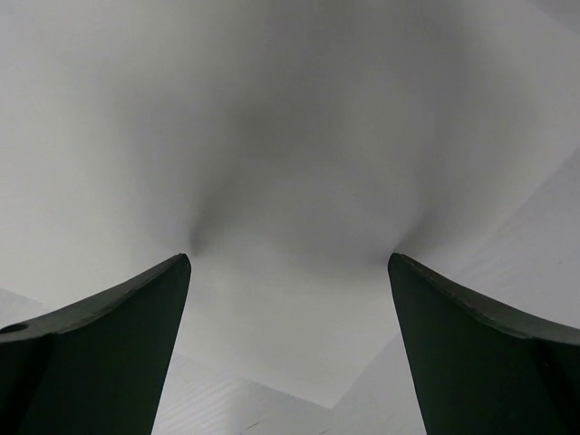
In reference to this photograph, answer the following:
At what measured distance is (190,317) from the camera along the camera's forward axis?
0.178 m

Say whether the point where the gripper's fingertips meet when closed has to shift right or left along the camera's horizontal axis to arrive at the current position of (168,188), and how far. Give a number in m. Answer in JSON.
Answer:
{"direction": "left", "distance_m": 0.048}

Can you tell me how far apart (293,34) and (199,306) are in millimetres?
127

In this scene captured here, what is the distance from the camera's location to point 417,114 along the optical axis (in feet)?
0.403

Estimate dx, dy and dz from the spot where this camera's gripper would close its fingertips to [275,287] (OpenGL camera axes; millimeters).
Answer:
(-6, -13, -16)

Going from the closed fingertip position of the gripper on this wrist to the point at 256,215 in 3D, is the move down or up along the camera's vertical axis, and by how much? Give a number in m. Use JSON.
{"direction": "up", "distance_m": 0.020}

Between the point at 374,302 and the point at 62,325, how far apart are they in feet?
0.426

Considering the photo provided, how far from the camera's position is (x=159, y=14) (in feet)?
0.361

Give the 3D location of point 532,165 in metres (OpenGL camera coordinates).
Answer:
(0.090, 0.021, -0.131)

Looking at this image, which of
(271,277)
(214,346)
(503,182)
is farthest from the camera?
(214,346)

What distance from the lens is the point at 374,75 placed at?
11.7 cm

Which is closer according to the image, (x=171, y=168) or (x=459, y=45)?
(x=459, y=45)

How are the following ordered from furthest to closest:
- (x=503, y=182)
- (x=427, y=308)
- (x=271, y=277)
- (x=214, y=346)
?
(x=214, y=346), (x=271, y=277), (x=503, y=182), (x=427, y=308)

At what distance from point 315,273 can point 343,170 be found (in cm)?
5.1

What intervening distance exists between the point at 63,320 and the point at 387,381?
6.86 inches

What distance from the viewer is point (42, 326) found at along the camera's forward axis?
7.4cm

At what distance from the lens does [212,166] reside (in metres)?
0.135

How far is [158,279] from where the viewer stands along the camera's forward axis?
0.116 meters

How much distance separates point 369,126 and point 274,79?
37mm

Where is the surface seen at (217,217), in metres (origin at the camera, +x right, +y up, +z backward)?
(-0.030, 0.002, -0.147)

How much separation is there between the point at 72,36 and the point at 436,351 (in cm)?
15.1

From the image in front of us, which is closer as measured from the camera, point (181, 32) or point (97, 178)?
point (181, 32)

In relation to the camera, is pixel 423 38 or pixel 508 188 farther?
pixel 508 188

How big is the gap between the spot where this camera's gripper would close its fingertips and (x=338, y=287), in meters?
0.031

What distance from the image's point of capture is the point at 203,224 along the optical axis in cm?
14.9

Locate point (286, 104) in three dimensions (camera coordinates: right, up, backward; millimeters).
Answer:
(-1, 41, -123)

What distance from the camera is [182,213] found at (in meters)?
0.147
